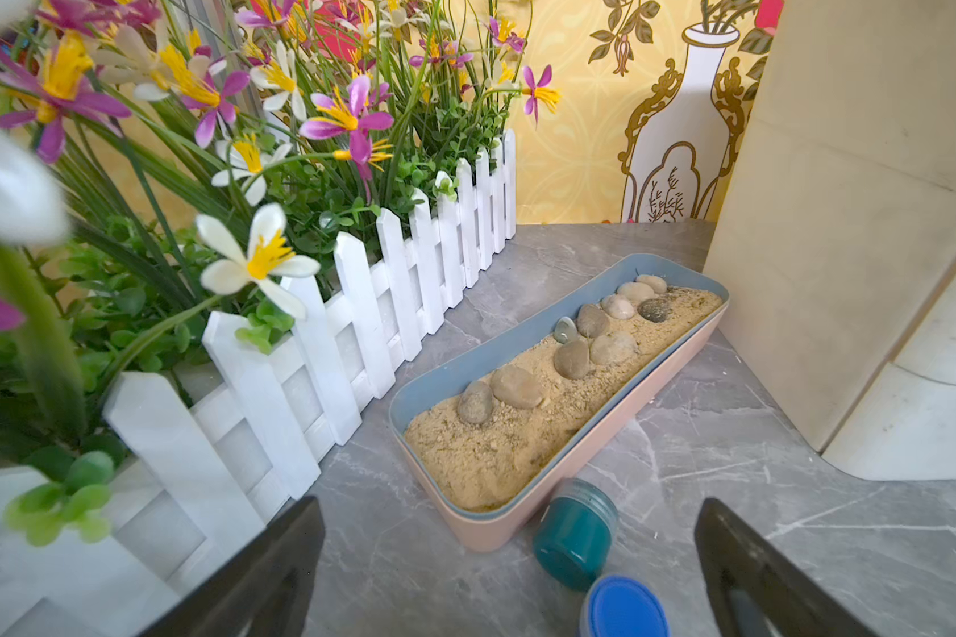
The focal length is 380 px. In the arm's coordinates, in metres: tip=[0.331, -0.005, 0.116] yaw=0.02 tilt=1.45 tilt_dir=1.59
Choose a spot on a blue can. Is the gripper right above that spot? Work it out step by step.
Blue can: at (623, 619)
Going straight down, the gripper lands: below the picture
Gap right in the picture ≈ 0.047 m
Gap up in the picture ≈ 0.008 m
Picture right, in the arm's axes = (cos(yaw), sin(yaw)) = (cos(0.02), sin(0.02)) = (1.000, 0.020)
Picture up, in the arm's axes = (-sin(yaw), cos(yaw)) = (-0.020, 1.000)
Move = gap right × picture right + gap up × picture up = 0.047 × (1.000, 0.020) + 0.008 × (-0.020, 1.000) = (0.047, 0.009) m
Target = tip + move = (0.331, -0.005) + (0.047, 0.009) = (0.378, 0.004) m
Distance to move = √(0.047² + 0.009²) = 0.048 m
Lined up (within 0.02 m)? 0.048 ≥ 0.02, so no
